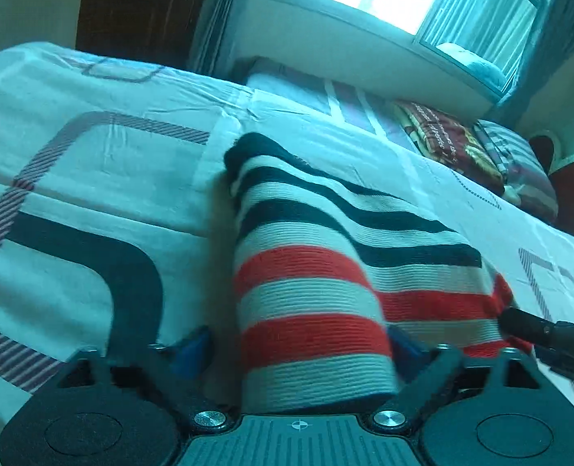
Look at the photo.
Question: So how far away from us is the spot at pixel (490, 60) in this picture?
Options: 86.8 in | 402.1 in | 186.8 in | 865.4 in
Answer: 86.8 in

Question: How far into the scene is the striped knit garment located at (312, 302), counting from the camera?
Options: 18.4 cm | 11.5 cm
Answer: 11.5 cm

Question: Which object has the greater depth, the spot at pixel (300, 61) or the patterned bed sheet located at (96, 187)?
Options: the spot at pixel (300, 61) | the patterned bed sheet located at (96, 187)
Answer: the spot at pixel (300, 61)

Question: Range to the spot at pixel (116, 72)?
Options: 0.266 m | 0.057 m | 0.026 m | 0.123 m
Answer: 0.266 m

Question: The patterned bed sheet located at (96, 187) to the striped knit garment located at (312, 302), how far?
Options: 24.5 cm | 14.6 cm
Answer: 14.6 cm

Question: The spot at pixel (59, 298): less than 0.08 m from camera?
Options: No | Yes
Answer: No

